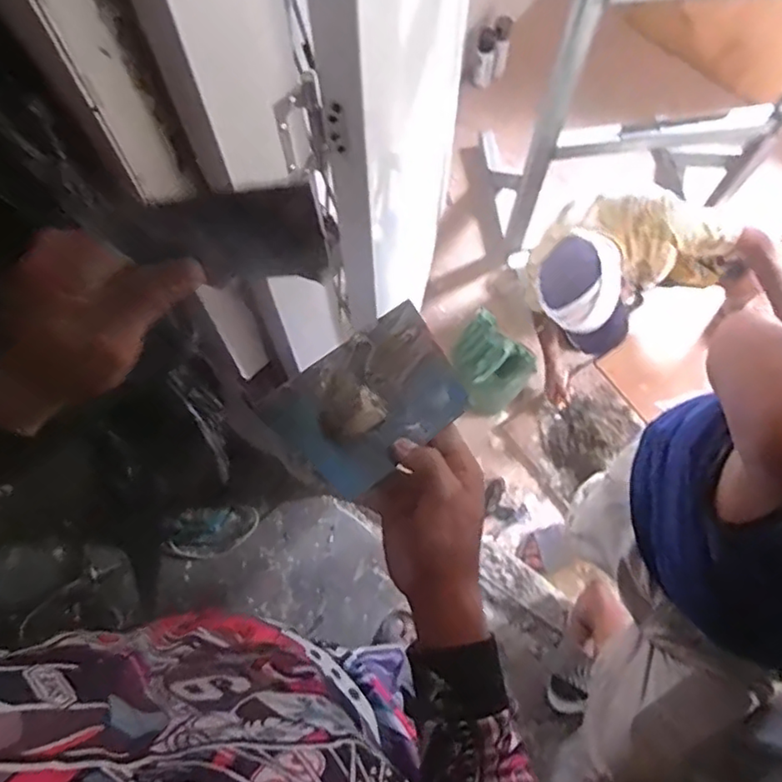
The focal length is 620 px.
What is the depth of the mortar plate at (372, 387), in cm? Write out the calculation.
Edges: (294, 458), (445, 355)
Actual size ≈ 13.6 cm
Size in pixels = √((445 − 294)² + (458 − 355)²) = 183 px
Depth = focal length × actual size ÷ size in pixels = 620 × 13.6 ÷ 183 = 46.1 cm
